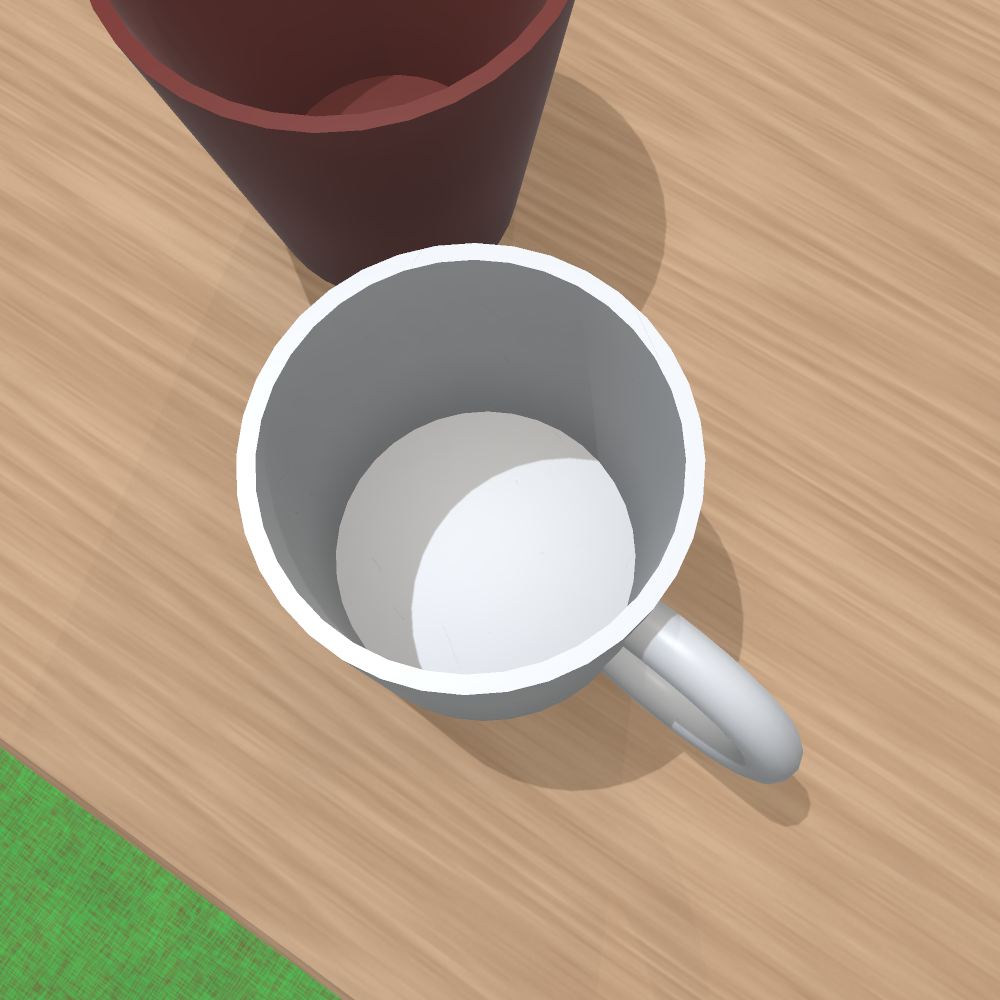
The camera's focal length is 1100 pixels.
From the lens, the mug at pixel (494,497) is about 24.9 centimetres away.
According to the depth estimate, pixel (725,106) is 27.7 centimetres from the camera.
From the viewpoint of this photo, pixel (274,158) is 18.8 centimetres away.
